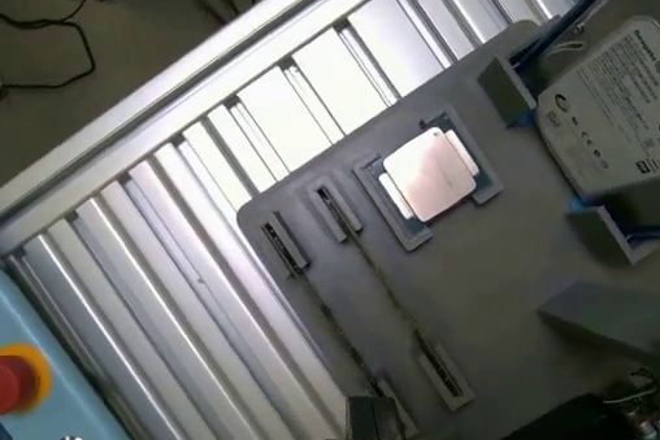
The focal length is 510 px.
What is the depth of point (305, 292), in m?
0.301
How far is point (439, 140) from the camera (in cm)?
28.0
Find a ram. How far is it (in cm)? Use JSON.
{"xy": [395, 300], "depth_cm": 29.6}
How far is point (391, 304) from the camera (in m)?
0.297
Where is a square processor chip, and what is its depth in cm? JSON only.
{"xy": [430, 174], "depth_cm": 28.1}
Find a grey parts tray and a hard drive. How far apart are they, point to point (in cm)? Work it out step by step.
Grey parts tray: at (502, 292), depth ≈ 29.4 cm
Hard drive: at (625, 85), depth ≈ 20.0 cm
Gap in the image plane ≈ 9.0 cm
Depth gap = 29.4 − 20.0 = 9.4 cm
Total distance = √(gap in the image plane² + depth gap²) = √(9.0² + 9.4²) = 13.0 cm
